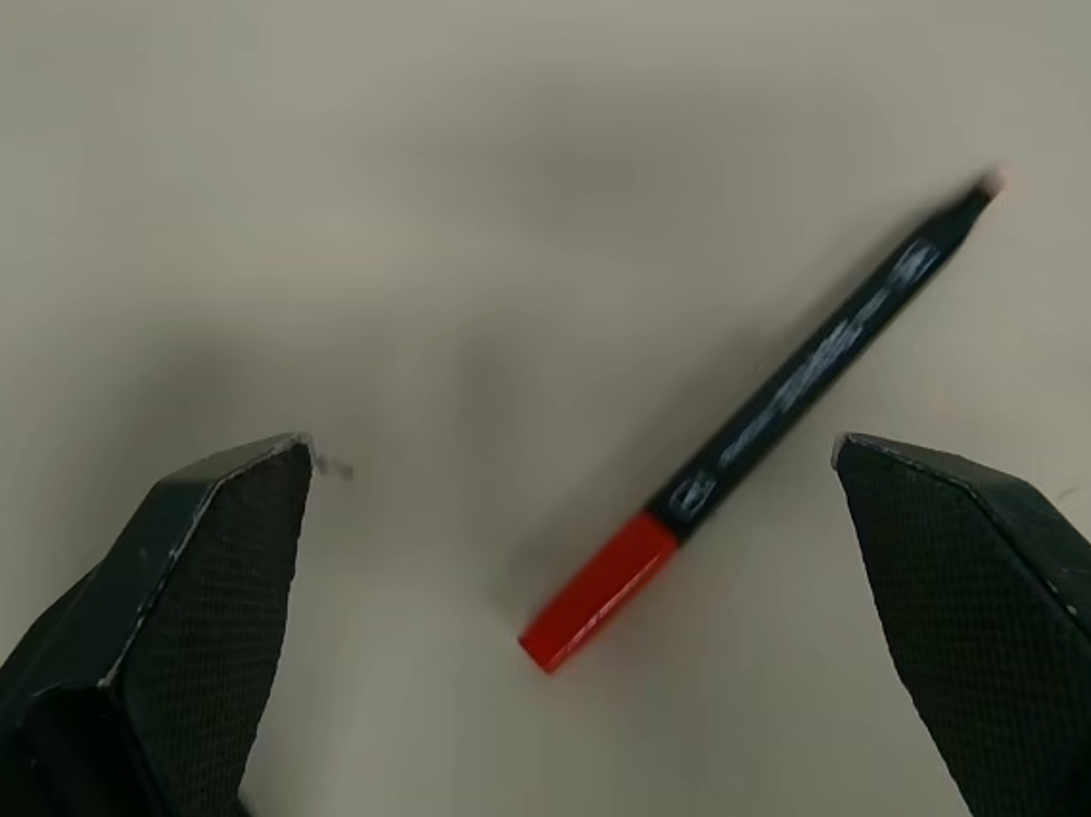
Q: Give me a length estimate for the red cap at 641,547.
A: approximately 3.4 cm
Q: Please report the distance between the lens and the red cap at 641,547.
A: approximately 14.1 cm
